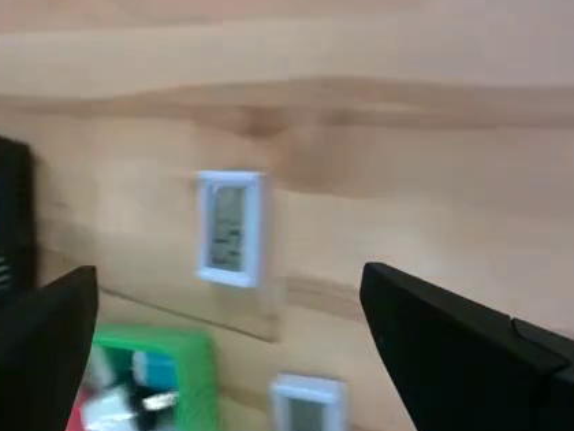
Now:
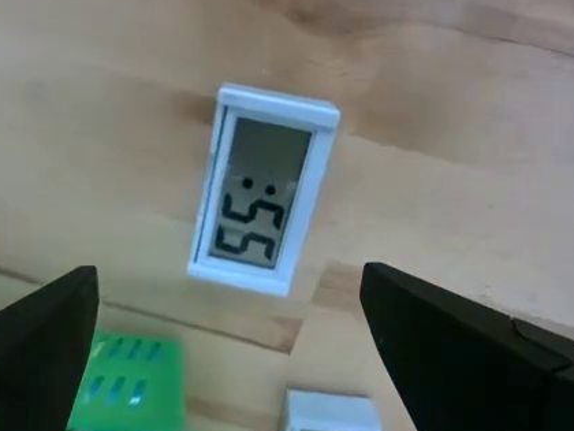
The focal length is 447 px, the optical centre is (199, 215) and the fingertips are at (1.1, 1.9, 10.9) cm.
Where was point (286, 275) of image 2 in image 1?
[250, 274]
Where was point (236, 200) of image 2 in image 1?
[219, 232]
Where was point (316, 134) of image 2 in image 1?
[246, 189]
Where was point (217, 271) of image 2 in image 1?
[210, 274]
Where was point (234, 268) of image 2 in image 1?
[220, 272]
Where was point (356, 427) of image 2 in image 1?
[322, 395]
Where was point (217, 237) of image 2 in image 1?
[212, 256]
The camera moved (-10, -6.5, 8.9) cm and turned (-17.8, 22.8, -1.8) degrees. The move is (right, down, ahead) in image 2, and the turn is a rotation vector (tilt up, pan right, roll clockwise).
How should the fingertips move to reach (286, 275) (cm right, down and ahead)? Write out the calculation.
Same point in image 1: (250, 274)
Lens distortion: small
With the camera's turn undone = (250, 274) rotated by (17.8, -22.8, 1.8) degrees = (67, 130)
Parallax in x = 67 - 286 = -219 px
Pixels from centre = 67 - 199 = -132 px
Depth = (focal length × move right - pixels from centre × move ahead) / parallax = (447 × (-10) - (-132) × 8.9) / (-219) = (-4470 - (-1174.8)) / (-219) = -3295.2 / (-219) = 15.0 cm
Right of the camera = (x - centre x) × depth / focal length = (286 - 199) × 15.0 / 447 = 2.9 cm
Down from the camera = (y - centre y) × depth / focal length = (275 - 215) × 15.0 / 447 = 2.0 cm
Offset = (right, down, depth) - fingertips = (2.9, 2.0, 15.0) - (1.1, 1.9, 10.9) = (1.8, 0.1, 4.1) cm
Would closing now pinch that exact spot? no
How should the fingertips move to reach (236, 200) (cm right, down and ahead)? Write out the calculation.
Same point in image 1: (219, 232)
Lens distortion: small
With the camera's turn undone = (219, 232) rotated by (17.8, -22.8, 1.8) degrees = (32, 82)
Parallax in x = 32 - 236 = -204 px
Pixels from centre = 32 - 199 = -167 px
Depth = (focal length × move right - pixels from centre × move ahead) / parallax = (447 × (-10) - (-167) × 8.9) / (-204) = (-4470 - (-1486.3)) / (-204) = -2983.7 / (-204) = 14.6 cm
Right of the camera = (x - centre x) × depth / focal length = (236 - 199) × 14.6 / 447 = 1.2 cm
Down from the camera = (y - centre y) × depth / focal length = (200 - 215) × 14.6 / 447 = -0.5 cm
Offset = (right, down, depth) - fingertips = (1.2, -0.5, 14.6) - (1.1, 1.9, 10.9) = (0.1, -2.4, 3.7) cm
Would closing now pinch that exact spot? no
